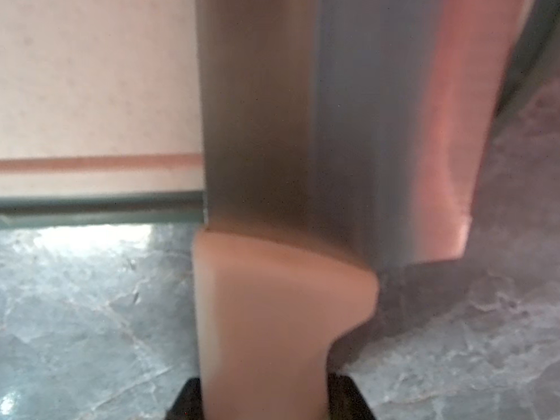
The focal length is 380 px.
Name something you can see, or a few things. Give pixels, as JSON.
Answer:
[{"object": "knife", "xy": [316, 56]}]

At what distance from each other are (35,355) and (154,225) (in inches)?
2.00

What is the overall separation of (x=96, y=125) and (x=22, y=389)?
0.078 meters

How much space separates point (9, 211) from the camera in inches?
3.01

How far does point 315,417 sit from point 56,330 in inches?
2.55

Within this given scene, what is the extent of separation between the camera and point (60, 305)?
0.295 ft

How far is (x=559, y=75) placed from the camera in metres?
0.070

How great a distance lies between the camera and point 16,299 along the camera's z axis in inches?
3.48

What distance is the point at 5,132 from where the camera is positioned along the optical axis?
66 millimetres

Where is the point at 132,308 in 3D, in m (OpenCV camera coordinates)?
(-0.036, 0.022, 0.092)

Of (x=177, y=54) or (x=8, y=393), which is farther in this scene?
(x=8, y=393)

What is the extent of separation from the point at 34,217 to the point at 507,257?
105 mm

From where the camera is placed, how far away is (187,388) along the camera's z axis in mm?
90

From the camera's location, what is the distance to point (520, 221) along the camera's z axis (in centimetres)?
8.6

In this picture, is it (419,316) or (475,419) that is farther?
(475,419)

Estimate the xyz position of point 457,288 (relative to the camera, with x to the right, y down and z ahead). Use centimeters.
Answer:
(4.2, 1.7, 9.4)

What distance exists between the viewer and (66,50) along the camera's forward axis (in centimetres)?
6.0

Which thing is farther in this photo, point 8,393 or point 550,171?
point 8,393
